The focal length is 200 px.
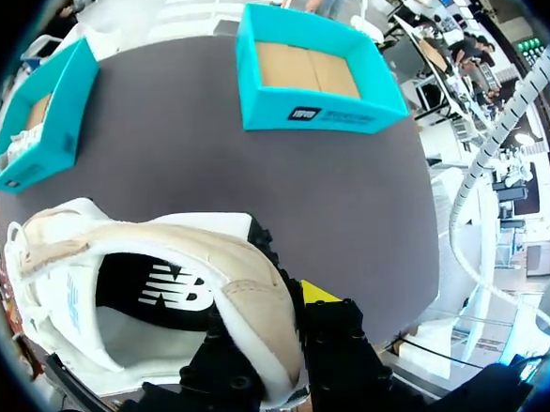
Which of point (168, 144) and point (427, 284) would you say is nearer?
point (168, 144)

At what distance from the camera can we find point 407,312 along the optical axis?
1.584ft

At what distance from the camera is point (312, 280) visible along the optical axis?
39.4cm

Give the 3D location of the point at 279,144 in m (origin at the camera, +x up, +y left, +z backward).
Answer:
(0.128, -0.008, -0.403)

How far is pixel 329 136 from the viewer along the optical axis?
1.458 feet

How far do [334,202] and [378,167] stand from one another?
0.19m

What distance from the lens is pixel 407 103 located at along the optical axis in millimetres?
601

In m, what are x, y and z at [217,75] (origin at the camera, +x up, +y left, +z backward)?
(0.303, 0.139, -0.375)

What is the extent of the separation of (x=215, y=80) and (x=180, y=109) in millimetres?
107

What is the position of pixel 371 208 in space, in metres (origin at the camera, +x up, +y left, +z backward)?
(-0.007, -0.243, -0.460)

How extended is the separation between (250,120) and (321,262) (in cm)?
32.2

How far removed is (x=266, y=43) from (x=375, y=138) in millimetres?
419

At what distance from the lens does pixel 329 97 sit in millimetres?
289

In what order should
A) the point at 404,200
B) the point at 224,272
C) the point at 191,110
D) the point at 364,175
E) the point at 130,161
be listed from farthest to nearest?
the point at 404,200 → the point at 364,175 → the point at 191,110 → the point at 130,161 → the point at 224,272

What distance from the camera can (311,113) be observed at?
0.34 m

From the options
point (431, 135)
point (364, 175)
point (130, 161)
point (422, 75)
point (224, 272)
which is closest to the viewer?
point (224, 272)

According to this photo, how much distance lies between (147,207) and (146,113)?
0.20m

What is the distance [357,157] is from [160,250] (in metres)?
0.49

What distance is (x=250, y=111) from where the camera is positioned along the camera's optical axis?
319 millimetres

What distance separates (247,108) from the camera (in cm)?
33.5

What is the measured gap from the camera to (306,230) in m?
0.40

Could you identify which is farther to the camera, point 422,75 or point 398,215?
point 422,75
